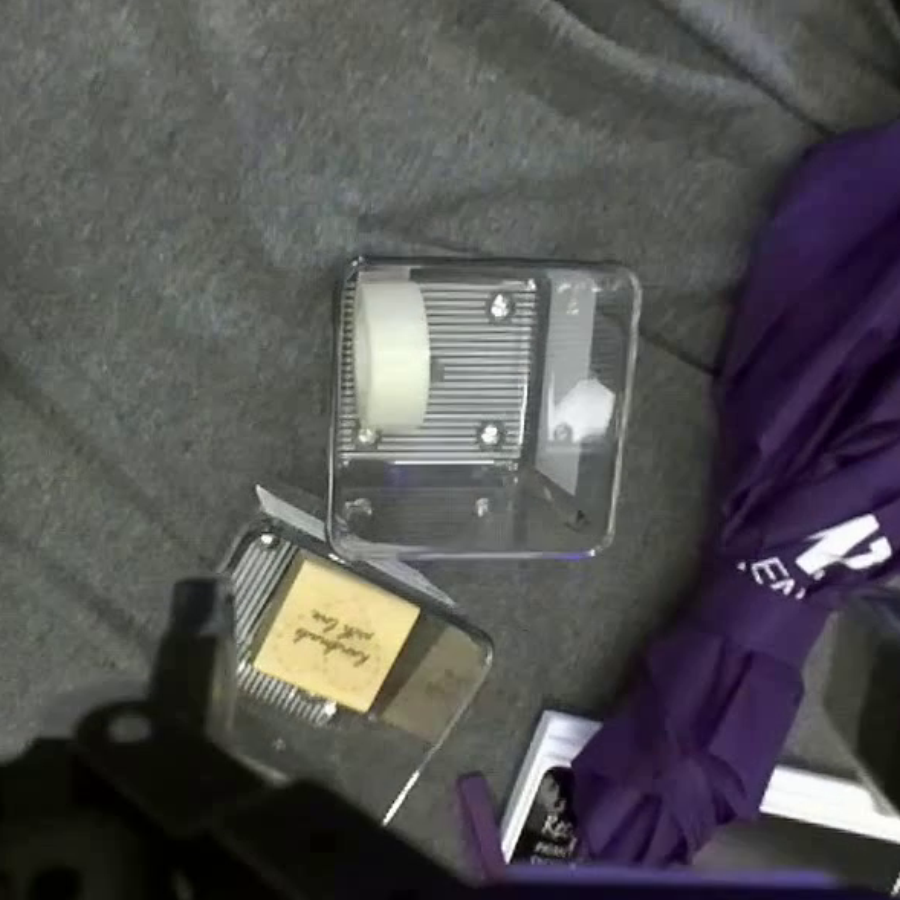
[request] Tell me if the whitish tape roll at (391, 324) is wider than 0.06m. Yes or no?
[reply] no
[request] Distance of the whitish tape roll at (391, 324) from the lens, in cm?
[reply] approx. 38.6cm
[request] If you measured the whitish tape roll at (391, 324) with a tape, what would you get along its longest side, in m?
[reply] approx. 0.052m
